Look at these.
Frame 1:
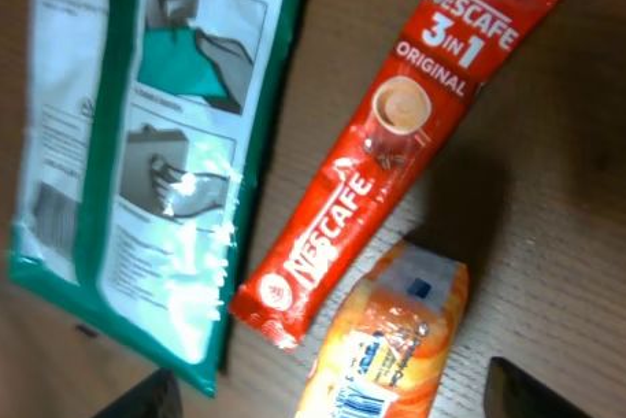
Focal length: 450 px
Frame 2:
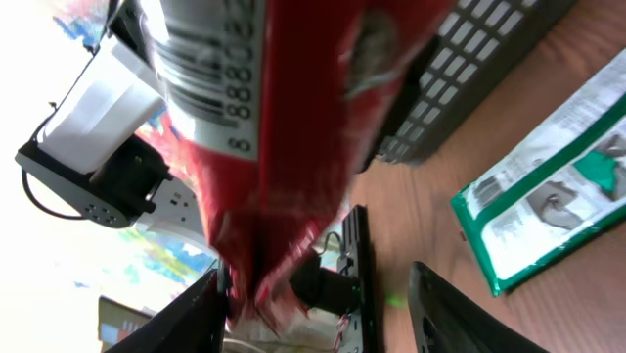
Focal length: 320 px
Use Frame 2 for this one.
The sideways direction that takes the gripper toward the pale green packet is right.
